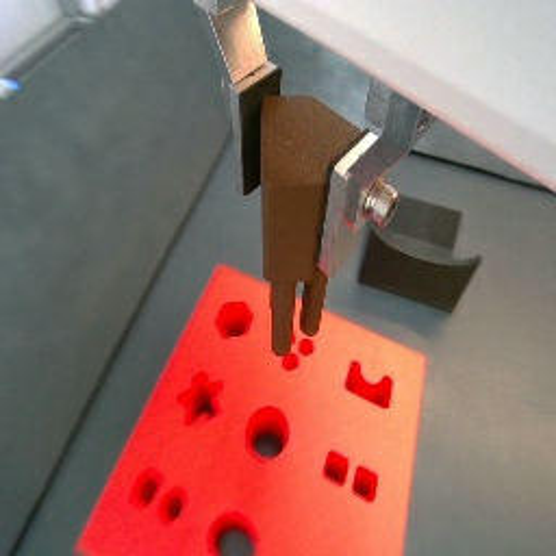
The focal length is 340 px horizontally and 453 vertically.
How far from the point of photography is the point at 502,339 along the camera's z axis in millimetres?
397

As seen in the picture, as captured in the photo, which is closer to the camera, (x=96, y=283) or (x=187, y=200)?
(x=96, y=283)

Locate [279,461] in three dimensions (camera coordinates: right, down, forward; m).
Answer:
(0.006, 0.114, 0.284)

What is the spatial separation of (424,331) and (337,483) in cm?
18.0

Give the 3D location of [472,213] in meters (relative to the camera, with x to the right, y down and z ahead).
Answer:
(0.296, -0.074, 0.497)

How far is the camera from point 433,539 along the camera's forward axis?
0.300 meters

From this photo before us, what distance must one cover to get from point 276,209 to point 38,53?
3.146 feet

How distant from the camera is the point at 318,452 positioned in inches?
11.33

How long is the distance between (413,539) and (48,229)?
417mm

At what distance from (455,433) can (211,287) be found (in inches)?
10.90

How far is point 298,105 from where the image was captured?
4.97 inches

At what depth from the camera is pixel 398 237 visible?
0.466 metres

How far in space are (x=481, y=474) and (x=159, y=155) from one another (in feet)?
1.535

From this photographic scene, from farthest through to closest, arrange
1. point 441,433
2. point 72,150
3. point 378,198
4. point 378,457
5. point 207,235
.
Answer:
1. point 207,235
2. point 72,150
3. point 441,433
4. point 378,457
5. point 378,198

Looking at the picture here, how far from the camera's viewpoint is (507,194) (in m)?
0.517

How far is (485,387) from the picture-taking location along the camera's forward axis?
0.369m

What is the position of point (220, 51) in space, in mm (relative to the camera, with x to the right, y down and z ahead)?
(-17, -58, 114)

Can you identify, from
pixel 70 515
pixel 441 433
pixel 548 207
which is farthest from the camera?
pixel 548 207

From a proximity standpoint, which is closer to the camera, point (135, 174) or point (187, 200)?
point (135, 174)

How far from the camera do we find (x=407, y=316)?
41.2 cm

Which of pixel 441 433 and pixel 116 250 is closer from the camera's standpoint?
pixel 441 433

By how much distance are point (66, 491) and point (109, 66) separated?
36.8cm

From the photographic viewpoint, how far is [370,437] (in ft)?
0.964
